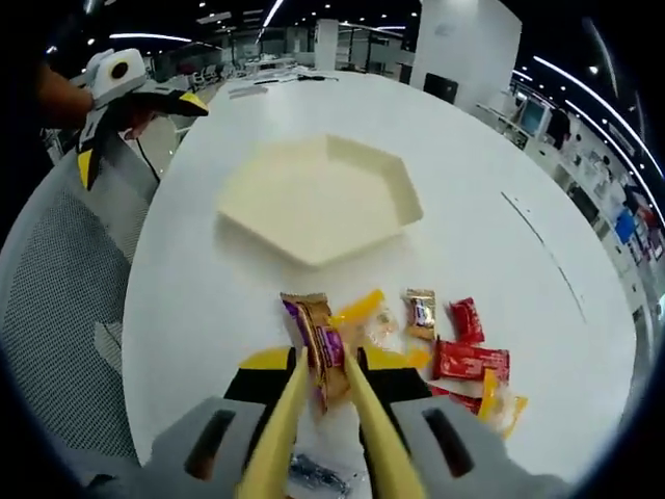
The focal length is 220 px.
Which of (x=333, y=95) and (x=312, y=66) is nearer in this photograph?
(x=333, y=95)

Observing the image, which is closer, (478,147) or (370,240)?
(370,240)

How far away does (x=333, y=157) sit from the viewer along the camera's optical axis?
0.948 ft

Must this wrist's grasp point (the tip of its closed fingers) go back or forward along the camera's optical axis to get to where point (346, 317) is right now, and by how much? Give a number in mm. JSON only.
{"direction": "forward", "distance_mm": 24}

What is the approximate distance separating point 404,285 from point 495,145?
2.313 ft

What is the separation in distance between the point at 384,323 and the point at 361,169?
203 mm

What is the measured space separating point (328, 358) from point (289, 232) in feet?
0.409

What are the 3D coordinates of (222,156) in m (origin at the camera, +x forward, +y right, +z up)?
(0.307, -0.175, 0.158)

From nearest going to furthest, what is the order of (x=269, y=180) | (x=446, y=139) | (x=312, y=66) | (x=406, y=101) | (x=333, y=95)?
(x=269, y=180)
(x=446, y=139)
(x=333, y=95)
(x=406, y=101)
(x=312, y=66)

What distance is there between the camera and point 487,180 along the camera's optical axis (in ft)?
1.064

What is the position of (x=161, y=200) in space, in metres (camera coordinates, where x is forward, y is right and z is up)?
(0.240, -0.238, 0.075)

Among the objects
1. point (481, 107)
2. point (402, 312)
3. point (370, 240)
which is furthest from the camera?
point (481, 107)

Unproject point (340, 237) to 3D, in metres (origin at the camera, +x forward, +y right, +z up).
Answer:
(0.204, 0.011, 0.014)

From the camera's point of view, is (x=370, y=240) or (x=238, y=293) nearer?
(x=238, y=293)

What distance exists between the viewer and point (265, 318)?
15.7 cm

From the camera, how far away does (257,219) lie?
21.3 cm

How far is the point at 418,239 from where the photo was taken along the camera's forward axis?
21.5 cm

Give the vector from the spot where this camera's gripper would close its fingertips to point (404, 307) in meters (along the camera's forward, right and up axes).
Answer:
(0.041, 0.051, 0.010)

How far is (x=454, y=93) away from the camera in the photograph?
1.755 metres

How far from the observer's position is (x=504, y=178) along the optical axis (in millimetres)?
349

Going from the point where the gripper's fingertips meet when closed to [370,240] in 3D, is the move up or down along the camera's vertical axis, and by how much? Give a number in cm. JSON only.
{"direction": "up", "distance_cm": 6.6}

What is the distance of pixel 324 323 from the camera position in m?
0.134

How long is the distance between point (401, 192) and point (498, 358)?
0.642 feet

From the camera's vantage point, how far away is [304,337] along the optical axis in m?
0.131

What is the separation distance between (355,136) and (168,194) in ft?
1.088

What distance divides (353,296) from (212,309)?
0.383 ft

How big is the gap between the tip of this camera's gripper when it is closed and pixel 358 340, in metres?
0.020
